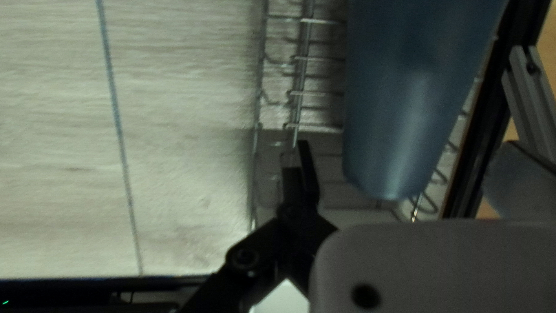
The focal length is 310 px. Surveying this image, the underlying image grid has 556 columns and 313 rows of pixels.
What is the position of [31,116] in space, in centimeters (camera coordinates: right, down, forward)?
(-19.6, -3.1, 25.0)

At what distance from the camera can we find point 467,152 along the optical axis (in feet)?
0.941

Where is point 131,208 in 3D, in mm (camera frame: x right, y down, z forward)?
(-136, 50, 292)

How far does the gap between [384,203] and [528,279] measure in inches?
9.52

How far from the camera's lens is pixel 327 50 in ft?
0.812

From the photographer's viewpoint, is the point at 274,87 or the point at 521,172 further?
the point at 274,87

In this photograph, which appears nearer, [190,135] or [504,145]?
[504,145]

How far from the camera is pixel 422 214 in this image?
12.40 inches

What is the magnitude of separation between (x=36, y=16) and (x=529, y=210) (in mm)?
314

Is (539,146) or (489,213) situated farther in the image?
(489,213)

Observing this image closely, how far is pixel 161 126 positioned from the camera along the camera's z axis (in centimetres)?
26.2

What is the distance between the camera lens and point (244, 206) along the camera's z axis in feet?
0.988

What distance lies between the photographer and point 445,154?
0.292 meters

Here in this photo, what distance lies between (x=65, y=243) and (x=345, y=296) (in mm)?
325

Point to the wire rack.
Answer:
(300,93)

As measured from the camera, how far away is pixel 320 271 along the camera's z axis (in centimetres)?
7.6

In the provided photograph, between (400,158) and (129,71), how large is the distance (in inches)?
8.24

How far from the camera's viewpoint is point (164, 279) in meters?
0.330
